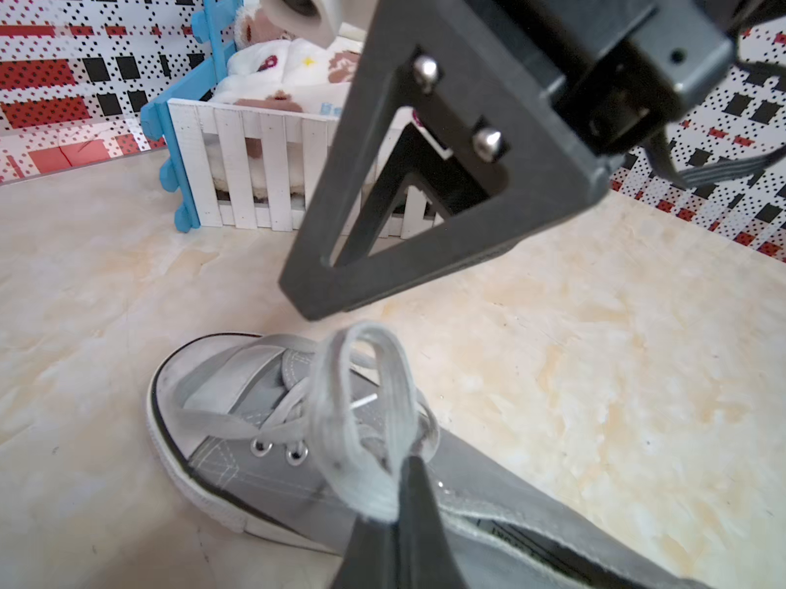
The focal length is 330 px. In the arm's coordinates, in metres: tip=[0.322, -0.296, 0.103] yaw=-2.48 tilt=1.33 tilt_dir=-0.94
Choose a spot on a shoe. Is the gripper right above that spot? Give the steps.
Shoe: pixel (286, 422)
Spot straight below the gripper: (370, 563)
Offset right in the image ≈ -0.044 m
Offset up in the image ≈ 0.037 m
Image right, in the arm's axes = (cos(yaw), sin(yaw)) = (cos(-2.48), sin(-2.48)) = (-0.789, -0.614)
Image up, in the arm's axes = (-sin(yaw), cos(yaw)) = (0.614, -0.789)
Move = offset right · image right + offset up · image up = -0.044 · (-0.789, -0.614) + 0.037 · (0.614, -0.789) = (0.057, -0.002) m
New position = tip + move = (0.322, -0.296) + (0.057, -0.002) = (0.379, -0.298) m
Length of the move = √(0.057² + (-0.002)²) = 0.057 m
Lined up (within 0.02 m)? 0.057 ≥ 0.02, so no
